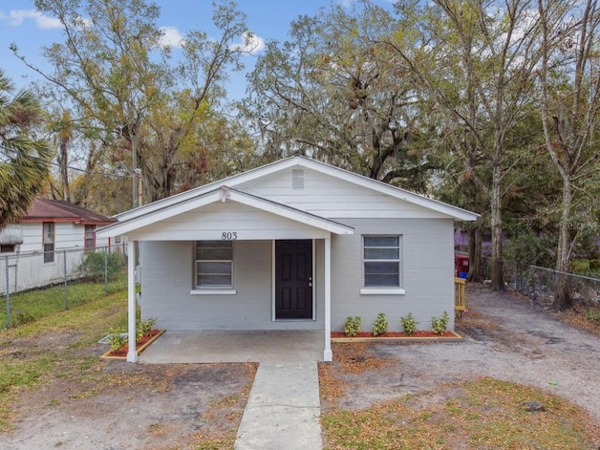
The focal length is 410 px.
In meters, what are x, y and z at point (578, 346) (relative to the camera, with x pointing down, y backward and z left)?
(2.43, -8.25, -5.58)

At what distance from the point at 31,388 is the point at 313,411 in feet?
13.9

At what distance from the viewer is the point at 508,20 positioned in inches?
556

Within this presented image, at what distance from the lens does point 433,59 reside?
16.0 metres

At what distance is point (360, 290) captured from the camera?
9.13 meters

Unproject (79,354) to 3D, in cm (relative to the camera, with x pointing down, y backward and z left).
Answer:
(244, -778, 414)

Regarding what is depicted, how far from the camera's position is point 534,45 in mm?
13317

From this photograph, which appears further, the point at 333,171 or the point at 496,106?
the point at 496,106

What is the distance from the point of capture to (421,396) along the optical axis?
18.7 feet

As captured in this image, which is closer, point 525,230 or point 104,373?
point 104,373

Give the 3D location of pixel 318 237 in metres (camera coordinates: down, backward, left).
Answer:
(0.22, -7.45, -0.34)

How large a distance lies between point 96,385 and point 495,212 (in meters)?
13.7

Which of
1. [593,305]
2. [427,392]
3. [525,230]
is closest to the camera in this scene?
[427,392]

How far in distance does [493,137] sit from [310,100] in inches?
325

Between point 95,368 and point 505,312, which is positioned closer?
point 95,368

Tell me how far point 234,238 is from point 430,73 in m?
12.3

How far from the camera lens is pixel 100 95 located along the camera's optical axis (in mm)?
18276

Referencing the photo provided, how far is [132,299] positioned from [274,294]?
3.15 meters

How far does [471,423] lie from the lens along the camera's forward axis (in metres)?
4.85

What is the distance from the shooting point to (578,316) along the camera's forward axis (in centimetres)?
1071

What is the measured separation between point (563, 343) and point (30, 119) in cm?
1351

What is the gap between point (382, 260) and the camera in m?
9.30

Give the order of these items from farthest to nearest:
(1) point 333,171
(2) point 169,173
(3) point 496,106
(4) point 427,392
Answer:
(2) point 169,173 > (3) point 496,106 > (1) point 333,171 > (4) point 427,392
